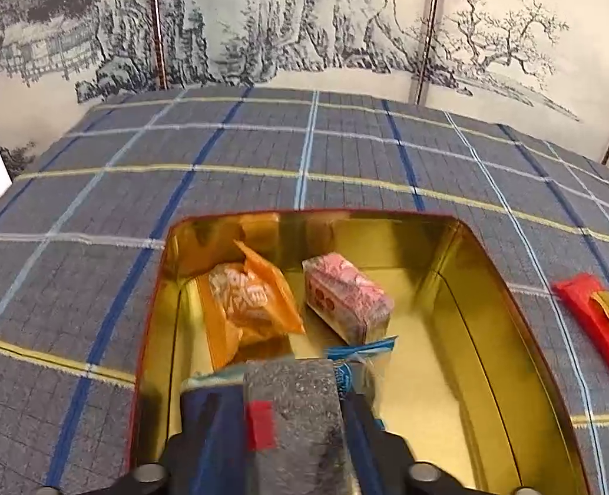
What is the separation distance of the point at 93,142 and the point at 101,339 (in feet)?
1.068

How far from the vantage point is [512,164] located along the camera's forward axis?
0.421 metres

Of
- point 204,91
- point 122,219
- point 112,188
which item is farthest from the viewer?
point 204,91

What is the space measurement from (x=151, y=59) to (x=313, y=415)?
0.711m

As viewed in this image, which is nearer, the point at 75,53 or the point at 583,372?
the point at 583,372

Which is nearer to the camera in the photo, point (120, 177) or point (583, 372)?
point (583, 372)

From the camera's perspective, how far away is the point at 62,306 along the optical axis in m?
0.202

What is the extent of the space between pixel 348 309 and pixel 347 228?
0.183ft

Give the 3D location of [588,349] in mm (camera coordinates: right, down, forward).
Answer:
(216, 64, 204)

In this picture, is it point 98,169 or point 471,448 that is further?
point 98,169

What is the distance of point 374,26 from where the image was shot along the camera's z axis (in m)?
0.571

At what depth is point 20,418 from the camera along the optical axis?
0.140 meters

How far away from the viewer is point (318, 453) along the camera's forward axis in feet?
0.316

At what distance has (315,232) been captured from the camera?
0.213 metres

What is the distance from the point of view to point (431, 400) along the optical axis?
0.173 m

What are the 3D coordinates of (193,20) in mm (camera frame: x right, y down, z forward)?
(-192, -428, 553)

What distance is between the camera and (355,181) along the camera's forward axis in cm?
33.2

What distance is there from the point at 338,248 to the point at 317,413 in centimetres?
13.0

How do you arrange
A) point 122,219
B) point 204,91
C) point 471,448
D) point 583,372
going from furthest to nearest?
point 204,91
point 122,219
point 583,372
point 471,448

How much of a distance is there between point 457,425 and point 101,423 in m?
0.187

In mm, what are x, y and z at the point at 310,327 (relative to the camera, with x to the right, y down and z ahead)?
(4, 45, 203)

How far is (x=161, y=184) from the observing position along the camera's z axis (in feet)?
1.027

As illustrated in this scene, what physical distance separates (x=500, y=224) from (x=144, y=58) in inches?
26.06
